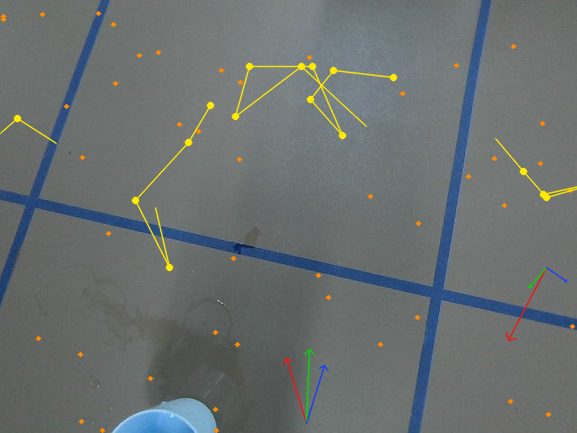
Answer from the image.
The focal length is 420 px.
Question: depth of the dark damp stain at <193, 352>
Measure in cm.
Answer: 38 centimeters.

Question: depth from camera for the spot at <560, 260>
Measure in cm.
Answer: 39 centimeters.

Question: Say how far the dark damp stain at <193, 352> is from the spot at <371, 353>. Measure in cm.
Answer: 16 centimeters.

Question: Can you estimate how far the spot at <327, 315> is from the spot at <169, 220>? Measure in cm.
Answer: 18 centimeters.

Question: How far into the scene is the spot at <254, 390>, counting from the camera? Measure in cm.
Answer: 37 centimeters.

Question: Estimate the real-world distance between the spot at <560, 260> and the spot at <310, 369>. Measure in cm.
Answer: 25 centimeters.

